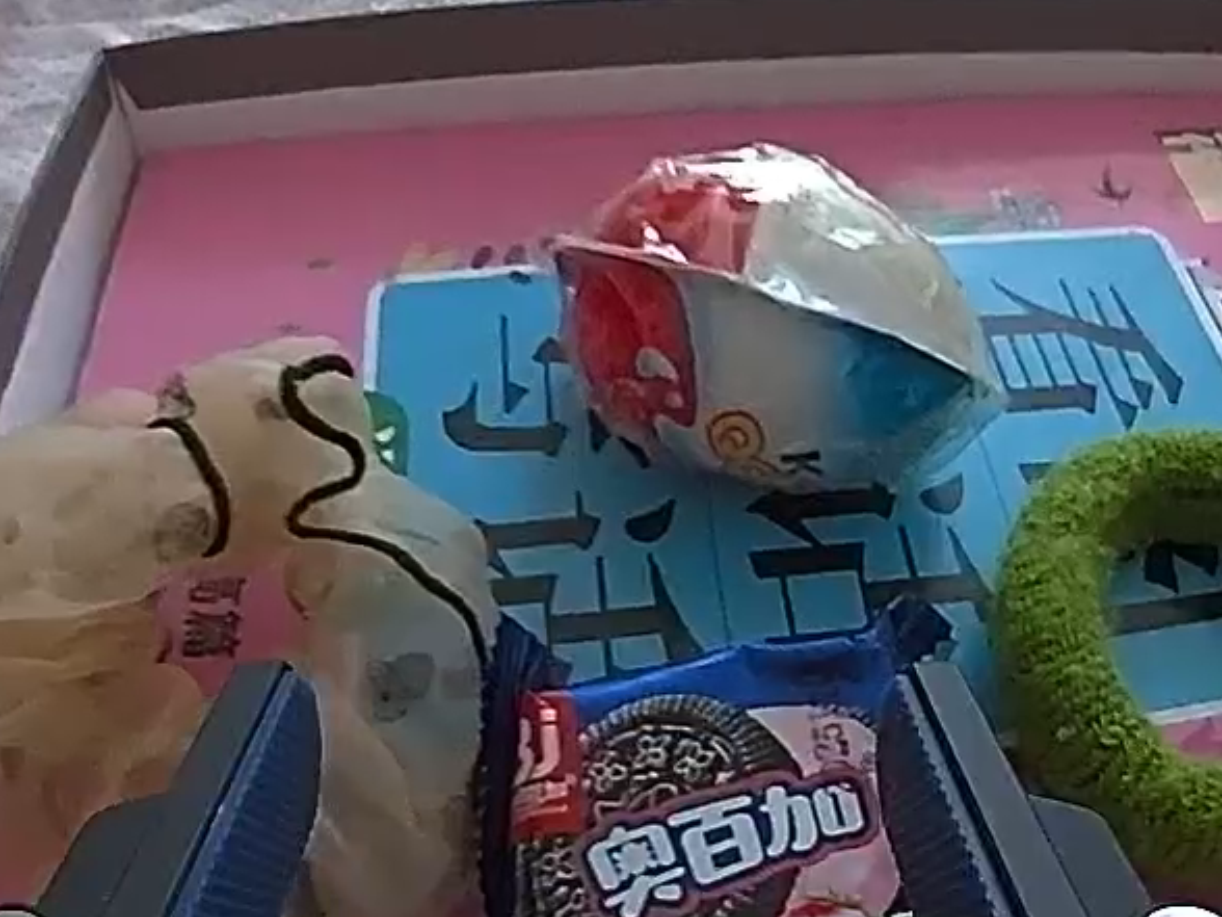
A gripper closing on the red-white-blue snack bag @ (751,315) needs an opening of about 62 mm.
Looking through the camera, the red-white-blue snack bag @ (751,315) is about 183 mm away.
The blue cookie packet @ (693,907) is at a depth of 141 mm.
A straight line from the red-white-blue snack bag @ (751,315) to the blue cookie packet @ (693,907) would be 83 mm long.
